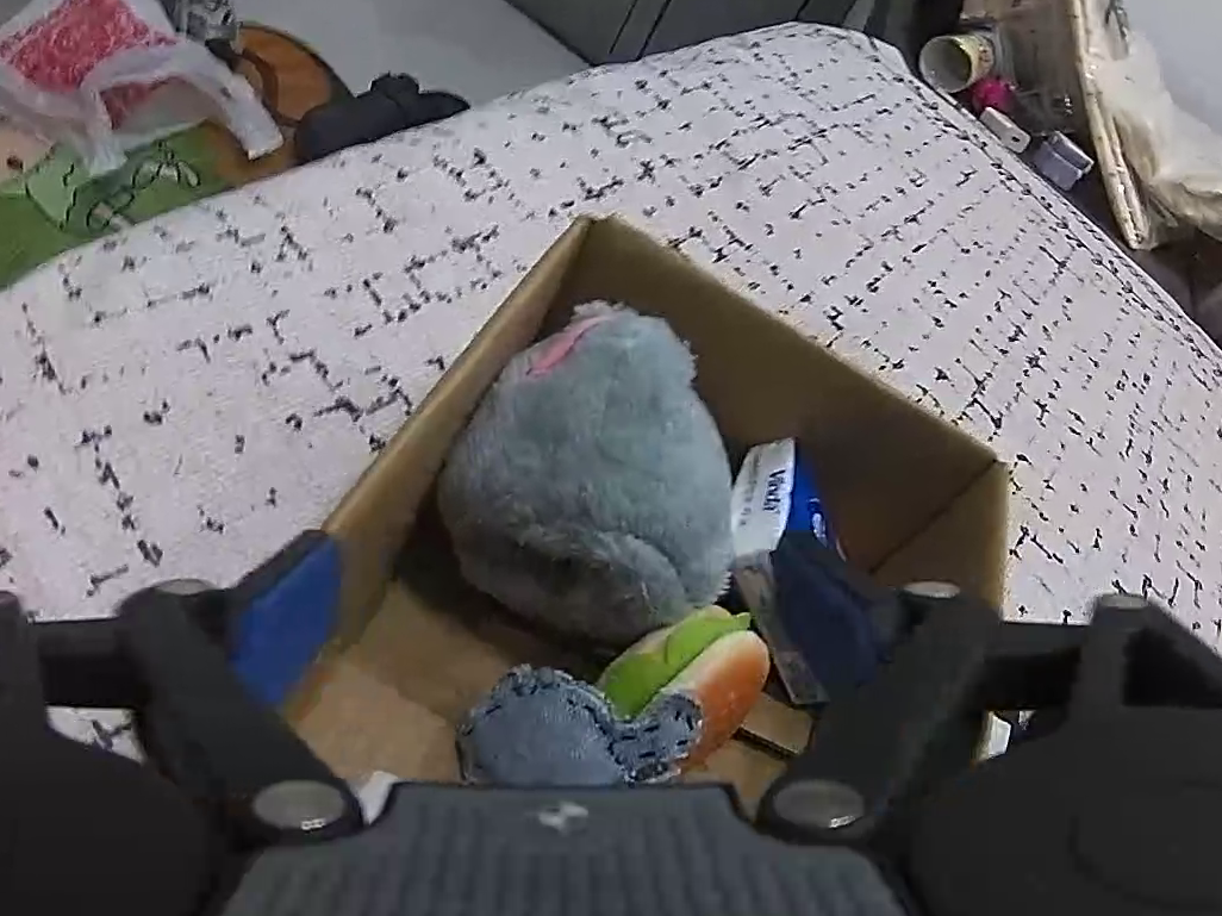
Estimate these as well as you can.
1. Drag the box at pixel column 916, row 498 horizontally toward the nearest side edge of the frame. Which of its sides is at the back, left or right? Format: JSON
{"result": "left"}
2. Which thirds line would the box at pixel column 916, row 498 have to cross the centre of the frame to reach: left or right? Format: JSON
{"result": "left"}
